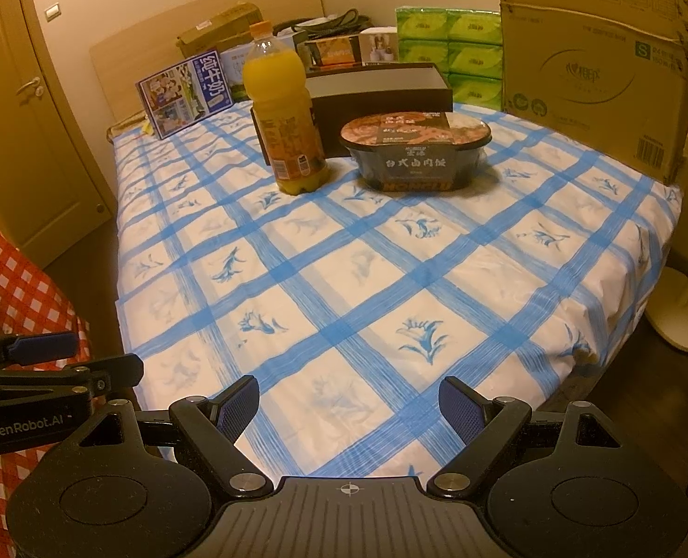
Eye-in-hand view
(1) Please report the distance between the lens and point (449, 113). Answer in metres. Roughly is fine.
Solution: Maybe 0.49 metres.
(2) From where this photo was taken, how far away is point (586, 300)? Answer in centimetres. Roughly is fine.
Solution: Its depth is about 30 centimetres.
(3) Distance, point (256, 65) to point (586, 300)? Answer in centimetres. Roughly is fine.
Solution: Roughly 50 centimetres.
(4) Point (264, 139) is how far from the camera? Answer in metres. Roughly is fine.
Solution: Looks like 0.49 metres.
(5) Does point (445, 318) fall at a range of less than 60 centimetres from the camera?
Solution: Yes
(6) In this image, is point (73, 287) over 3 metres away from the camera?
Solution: No
